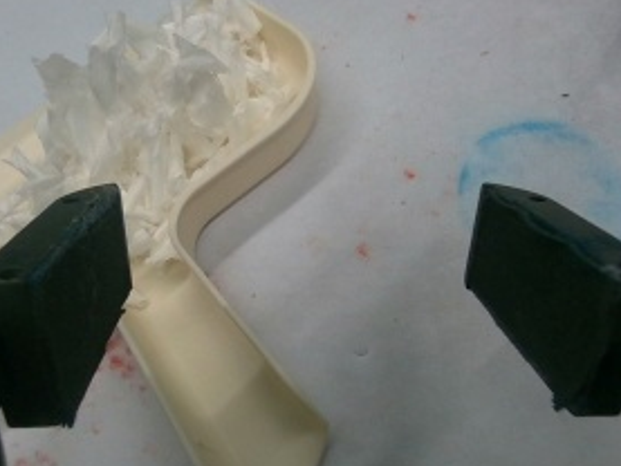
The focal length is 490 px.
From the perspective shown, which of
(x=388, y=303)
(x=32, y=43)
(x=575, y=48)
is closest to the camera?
(x=388, y=303)

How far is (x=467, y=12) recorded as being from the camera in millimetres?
183

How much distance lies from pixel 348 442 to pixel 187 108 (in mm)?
104

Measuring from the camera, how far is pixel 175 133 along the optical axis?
14.6 centimetres

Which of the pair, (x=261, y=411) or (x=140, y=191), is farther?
(x=140, y=191)

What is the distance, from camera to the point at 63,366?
74 millimetres

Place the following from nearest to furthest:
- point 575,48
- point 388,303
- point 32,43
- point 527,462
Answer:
point 527,462 → point 388,303 → point 575,48 → point 32,43

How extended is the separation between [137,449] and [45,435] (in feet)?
0.09

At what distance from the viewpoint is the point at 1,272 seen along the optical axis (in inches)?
2.70

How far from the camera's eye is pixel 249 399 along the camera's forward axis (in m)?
0.12

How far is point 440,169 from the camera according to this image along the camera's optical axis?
0.15m

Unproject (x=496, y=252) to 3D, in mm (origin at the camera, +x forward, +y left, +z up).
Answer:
(96, -36, -4)

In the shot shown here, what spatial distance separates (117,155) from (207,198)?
0.03 m

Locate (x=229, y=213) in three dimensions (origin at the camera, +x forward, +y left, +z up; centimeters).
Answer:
(15.5, 2.6, 0.6)

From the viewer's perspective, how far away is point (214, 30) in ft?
0.54

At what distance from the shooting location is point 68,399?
7.5 cm

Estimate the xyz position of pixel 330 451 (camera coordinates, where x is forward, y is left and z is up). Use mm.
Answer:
(115, -5, -52)

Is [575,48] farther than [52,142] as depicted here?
Yes

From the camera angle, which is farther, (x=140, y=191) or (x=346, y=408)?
(x=140, y=191)

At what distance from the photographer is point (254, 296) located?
5.46 inches

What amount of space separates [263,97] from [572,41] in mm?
103

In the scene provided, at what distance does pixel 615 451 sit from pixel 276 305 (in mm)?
84
